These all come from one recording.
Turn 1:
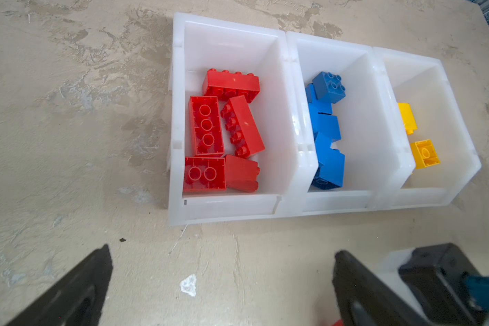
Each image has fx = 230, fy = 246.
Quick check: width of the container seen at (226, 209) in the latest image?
~18 cm.
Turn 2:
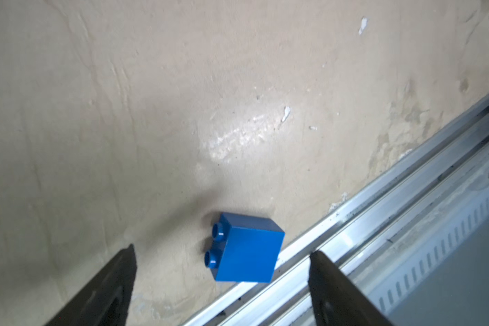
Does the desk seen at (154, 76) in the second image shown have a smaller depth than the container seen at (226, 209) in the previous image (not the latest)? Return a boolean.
True
